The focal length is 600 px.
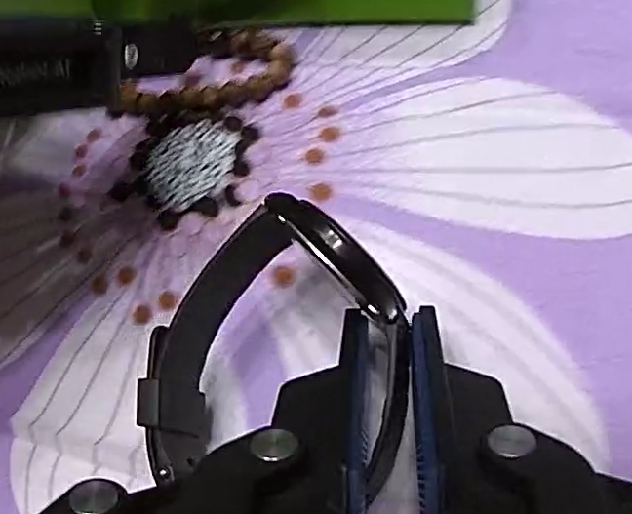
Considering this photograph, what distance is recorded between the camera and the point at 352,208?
160mm

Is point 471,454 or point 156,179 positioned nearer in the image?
point 471,454

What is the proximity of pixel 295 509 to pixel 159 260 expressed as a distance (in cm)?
10.9

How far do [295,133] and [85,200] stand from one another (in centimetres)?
7.4

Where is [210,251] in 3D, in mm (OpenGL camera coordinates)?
(-29, 1, -165)

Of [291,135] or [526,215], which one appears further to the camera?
[291,135]

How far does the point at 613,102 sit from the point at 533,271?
0.061m

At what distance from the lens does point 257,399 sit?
140 mm

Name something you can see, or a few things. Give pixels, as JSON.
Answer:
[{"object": "black wristwatch", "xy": [247, 301]}]

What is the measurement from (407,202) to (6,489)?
138mm

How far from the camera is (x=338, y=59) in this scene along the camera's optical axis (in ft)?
0.632

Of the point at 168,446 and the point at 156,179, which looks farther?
the point at 156,179

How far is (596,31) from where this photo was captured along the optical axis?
17.0 cm

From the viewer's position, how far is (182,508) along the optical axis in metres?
0.068

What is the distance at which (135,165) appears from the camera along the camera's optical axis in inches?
7.51

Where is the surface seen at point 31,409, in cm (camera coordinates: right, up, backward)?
(-8.1, -4.5, -15.4)

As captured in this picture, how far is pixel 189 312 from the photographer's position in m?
0.129

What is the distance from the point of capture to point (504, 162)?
0.507ft
